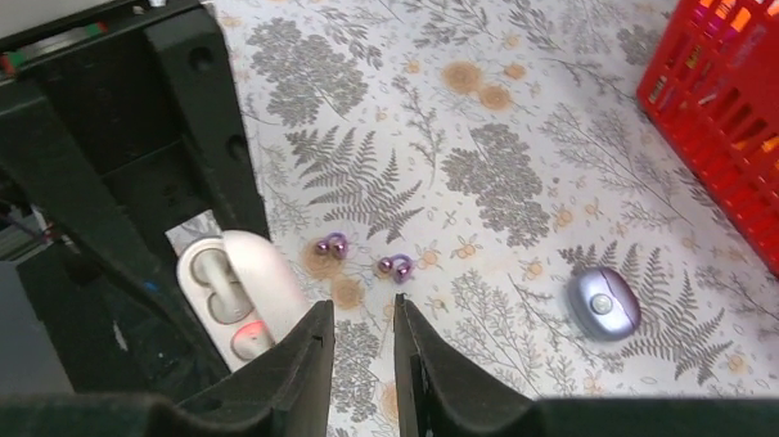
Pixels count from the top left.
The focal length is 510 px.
How much more must the gripper move forward for its fingers to be level with the red basket located at (708, 89) in cm? A rough figure will do. -> 28
Tell me whether the red basket located at (708, 89) sits left of the fingers. -> no
How far left/right must the TCP travel to sit in line with the floral cloth located at (437, 80) in cm? A rough figure will do. Count left as positive. -> -7
Distance from the jaw tips to the floral cloth located at (437, 80) along the approach axis in cm? A rough figure will do. -> 39
